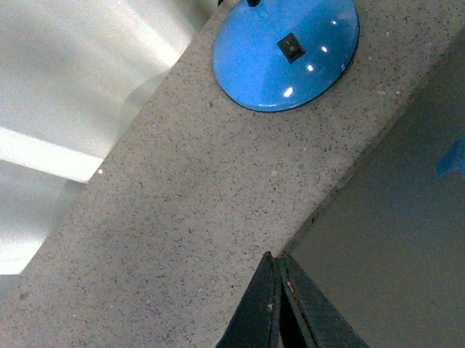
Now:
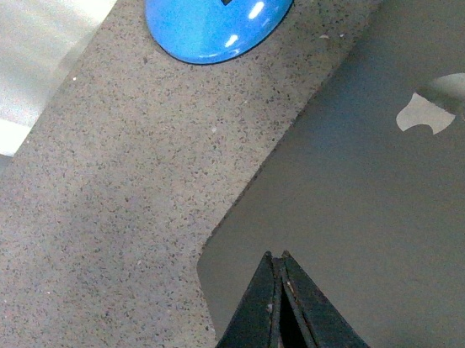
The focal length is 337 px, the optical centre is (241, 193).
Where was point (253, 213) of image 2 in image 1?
[311, 253]
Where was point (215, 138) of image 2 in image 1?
[275, 180]
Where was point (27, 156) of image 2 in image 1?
[99, 185]
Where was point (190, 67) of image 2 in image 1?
[253, 113]
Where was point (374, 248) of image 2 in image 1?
[427, 295]
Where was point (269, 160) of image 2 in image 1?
[326, 205]
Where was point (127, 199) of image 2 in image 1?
[190, 231]
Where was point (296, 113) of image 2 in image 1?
[352, 162]
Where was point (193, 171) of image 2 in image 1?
[253, 210]
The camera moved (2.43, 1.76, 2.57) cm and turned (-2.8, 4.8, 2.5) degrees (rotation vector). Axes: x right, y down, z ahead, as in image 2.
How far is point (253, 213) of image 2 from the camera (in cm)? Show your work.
Same point in image 1: (311, 253)
Lens distortion: small
Corrected for the turn = (311, 253) rotated by (2.8, -4.8, -2.5) degrees = (284, 233)
Shift in x = 284 - 253 = 31 px
Pixels from centre = 284 - 241 = 43 px
Depth = (focal length × move right - pixels from centre × move ahead) / shift = (337 × 2.43 - 43 × 2.57) / 31 = (818.91 - 110.51) / 31 = 708.4 / 31 = 22.9 cm
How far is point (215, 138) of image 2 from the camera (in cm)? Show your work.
Same point in image 1: (275, 180)
Lens distortion: small
Corrected for the turn = (275, 180) rotated by (2.8, -4.8, -2.5) degrees = (246, 163)
Shift in x = 246 - 215 = 31 px
Pixels from centre = 246 - 241 = 5 px
Depth = (focal length × move right - pixels from centre × move ahead) / shift = (337 × 2.43 - 5 × 2.57) / 31 = (818.91 - 12.85) / 31 = 806.06 / 31 = 26.0 cm
